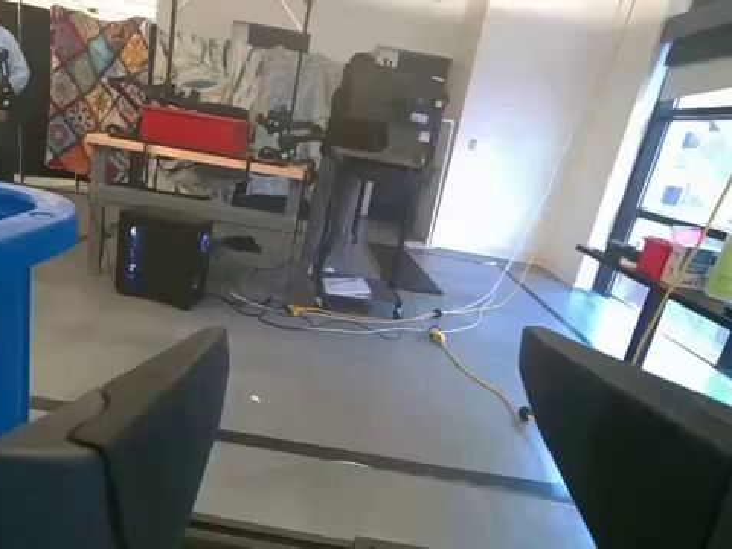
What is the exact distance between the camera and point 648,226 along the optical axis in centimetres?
482.5

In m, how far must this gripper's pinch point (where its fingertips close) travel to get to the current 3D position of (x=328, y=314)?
3.02

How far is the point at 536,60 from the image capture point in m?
5.01

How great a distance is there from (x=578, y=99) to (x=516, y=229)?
4.584ft

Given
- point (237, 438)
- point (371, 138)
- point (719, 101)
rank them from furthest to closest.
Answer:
point (719, 101), point (371, 138), point (237, 438)

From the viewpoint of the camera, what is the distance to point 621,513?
0.256 feet

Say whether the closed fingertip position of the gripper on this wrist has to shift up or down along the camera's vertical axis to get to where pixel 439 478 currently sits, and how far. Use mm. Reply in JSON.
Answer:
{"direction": "down", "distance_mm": 731}

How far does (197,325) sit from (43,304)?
0.80m

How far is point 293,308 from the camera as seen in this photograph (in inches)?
119.31

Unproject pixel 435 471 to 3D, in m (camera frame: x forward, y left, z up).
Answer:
(1.870, -0.253, -0.736)

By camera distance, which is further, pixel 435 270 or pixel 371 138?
pixel 435 270

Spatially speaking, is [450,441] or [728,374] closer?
[450,441]

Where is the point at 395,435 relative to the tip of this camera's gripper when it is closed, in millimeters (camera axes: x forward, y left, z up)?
(1938, -117, -642)

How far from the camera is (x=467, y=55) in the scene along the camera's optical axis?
5.22 m

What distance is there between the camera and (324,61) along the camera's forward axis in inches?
203.49

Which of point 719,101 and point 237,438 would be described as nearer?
point 237,438

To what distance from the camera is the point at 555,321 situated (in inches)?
160.12

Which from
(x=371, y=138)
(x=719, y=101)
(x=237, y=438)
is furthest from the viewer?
(x=719, y=101)

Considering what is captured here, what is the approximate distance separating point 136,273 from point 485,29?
410.3cm

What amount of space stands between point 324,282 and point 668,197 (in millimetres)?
3350

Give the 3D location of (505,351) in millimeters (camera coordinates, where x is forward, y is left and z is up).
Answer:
(3180, -860, -481)

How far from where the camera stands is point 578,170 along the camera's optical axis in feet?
17.20

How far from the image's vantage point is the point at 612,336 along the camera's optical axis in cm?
396.7

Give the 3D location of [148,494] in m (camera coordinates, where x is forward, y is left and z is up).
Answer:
(0.073, 0.033, -0.034)

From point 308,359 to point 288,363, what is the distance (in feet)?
0.40

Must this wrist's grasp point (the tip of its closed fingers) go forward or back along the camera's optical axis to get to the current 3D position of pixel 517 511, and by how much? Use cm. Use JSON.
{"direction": "forward", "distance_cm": 165.9}

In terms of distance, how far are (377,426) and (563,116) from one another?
4238mm
